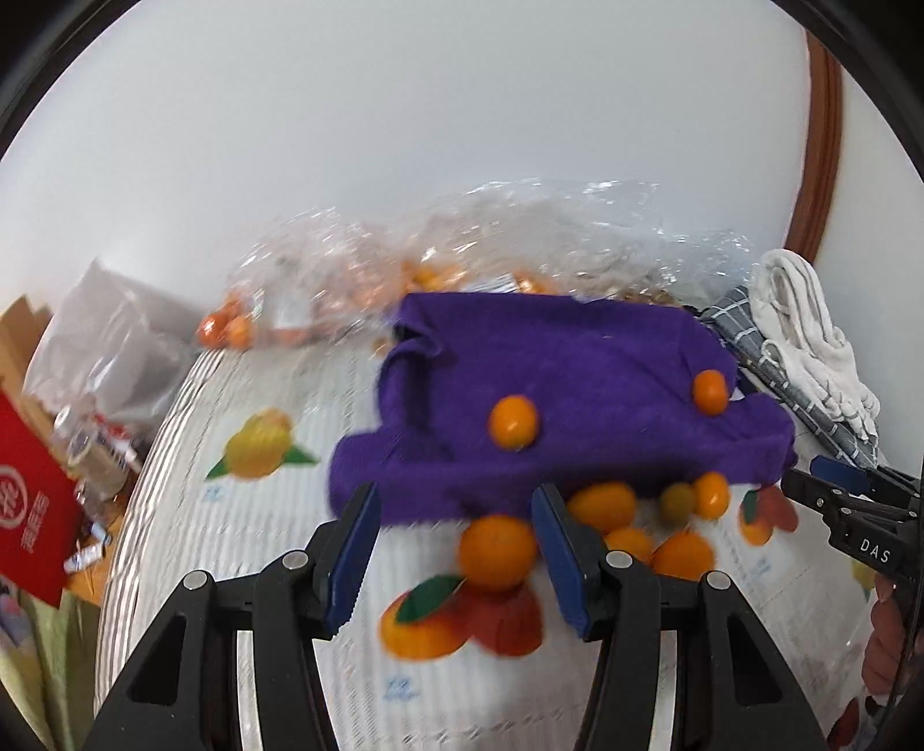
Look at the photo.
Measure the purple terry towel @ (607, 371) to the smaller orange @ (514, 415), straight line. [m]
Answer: Straight line: 0.135 meters.
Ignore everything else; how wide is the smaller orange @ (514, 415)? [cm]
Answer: My estimate is 3.3 centimeters.
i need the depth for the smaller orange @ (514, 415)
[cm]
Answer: Close to 22.2 centimeters.
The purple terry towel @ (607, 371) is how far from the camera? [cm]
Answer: About 30.4 centimeters from the camera.
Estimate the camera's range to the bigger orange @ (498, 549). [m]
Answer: Roughly 0.159 meters from the viewpoint.
